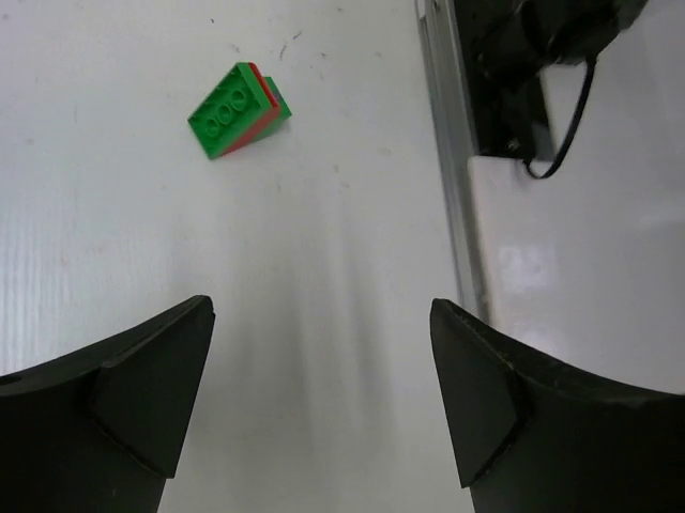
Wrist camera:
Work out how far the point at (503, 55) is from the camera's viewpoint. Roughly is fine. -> around 39 cm
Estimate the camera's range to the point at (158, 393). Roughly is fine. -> around 11 cm
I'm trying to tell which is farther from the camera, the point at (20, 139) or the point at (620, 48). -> the point at (620, 48)
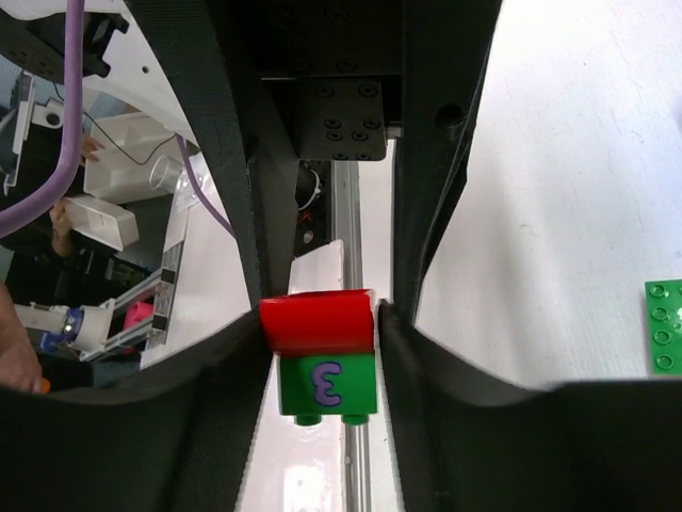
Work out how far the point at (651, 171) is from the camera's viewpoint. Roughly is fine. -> around 34 cm
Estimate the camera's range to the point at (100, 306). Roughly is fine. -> around 110 cm
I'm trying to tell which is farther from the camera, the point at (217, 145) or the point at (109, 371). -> the point at (109, 371)
